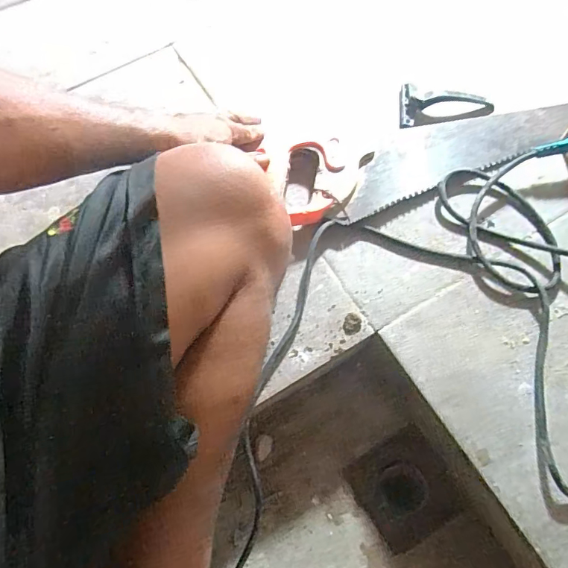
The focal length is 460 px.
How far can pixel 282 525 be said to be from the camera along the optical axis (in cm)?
51.3

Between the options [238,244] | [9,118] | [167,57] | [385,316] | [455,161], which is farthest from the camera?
[167,57]

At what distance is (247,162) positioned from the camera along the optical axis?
0.40m

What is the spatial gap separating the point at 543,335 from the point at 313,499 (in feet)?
1.01

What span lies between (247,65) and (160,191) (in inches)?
44.32

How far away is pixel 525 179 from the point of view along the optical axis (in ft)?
1.86

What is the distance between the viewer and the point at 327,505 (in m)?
0.52

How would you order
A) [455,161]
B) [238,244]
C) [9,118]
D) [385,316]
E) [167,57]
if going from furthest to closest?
[167,57]
[455,161]
[385,316]
[238,244]
[9,118]

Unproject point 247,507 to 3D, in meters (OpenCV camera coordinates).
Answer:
(-0.041, 0.250, 0.518)

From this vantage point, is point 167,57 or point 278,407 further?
point 167,57

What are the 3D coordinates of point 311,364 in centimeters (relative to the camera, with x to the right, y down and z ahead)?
(2.9, 8.5, 48.9)

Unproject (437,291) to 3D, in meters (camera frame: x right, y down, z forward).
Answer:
(0.171, 0.008, 0.516)

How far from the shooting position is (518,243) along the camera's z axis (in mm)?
529

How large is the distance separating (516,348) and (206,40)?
112.8 cm

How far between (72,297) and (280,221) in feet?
0.58

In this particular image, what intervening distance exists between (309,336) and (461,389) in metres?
0.16

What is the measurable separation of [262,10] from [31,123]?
38.11 inches

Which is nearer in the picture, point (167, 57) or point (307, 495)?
point (307, 495)

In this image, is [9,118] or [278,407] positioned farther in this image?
[278,407]

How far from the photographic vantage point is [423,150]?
0.58 metres

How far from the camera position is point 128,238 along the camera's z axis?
1.134ft

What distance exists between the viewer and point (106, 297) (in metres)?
0.34

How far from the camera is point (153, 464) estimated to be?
349 millimetres
